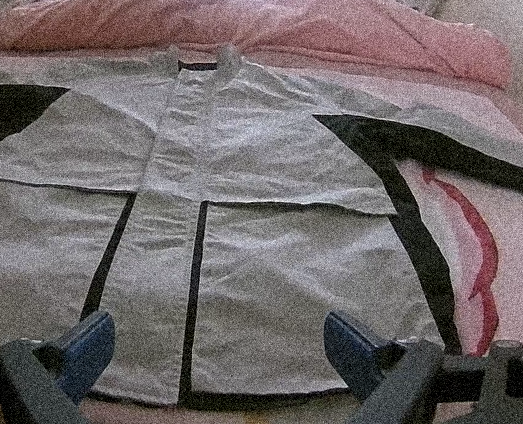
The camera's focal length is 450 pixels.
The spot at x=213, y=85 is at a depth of 704 mm.
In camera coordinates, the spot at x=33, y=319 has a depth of 307 mm.
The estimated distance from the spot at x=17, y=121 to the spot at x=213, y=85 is 309 mm.
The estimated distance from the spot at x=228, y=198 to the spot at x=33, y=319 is 231 mm.
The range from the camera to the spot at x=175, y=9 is 956 mm.
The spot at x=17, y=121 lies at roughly 555 mm from the camera.
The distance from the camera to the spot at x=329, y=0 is 1055 mm.
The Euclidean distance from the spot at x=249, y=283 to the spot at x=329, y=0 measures 937 mm.
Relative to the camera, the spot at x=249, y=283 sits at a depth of 355 mm.
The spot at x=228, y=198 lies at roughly 465 mm from the camera.
